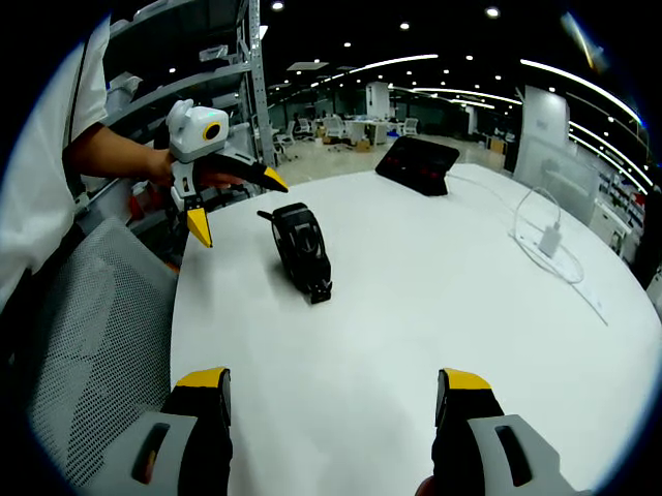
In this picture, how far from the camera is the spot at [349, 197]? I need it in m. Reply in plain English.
The distance between the lens and the spot at [349, 197] is 0.440m.
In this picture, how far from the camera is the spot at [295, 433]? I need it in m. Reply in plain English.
The distance between the lens and the spot at [295, 433] is 0.130m.
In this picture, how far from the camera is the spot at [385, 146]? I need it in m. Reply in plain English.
The distance between the lens and the spot at [385, 146] is 3.939m.
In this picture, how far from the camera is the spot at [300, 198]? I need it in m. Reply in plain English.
The distance between the lens and the spot at [300, 198] is 0.481m.
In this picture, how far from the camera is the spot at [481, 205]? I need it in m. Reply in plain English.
The distance between the lens and the spot at [481, 205] is 0.404m.
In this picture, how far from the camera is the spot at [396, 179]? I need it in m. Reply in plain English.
The distance between the lens and the spot at [396, 179] is 0.540m.
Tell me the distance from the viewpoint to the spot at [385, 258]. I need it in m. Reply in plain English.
The camera depth at the spot at [385, 258] is 0.280m.
